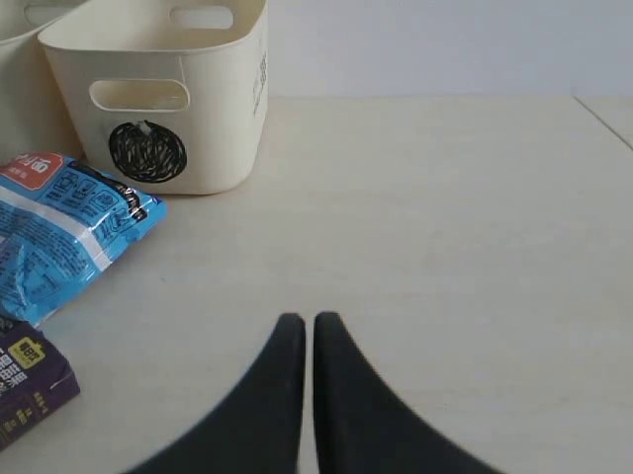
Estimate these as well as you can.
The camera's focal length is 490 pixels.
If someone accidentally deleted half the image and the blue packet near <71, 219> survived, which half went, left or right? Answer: right
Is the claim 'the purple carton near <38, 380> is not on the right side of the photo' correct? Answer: yes
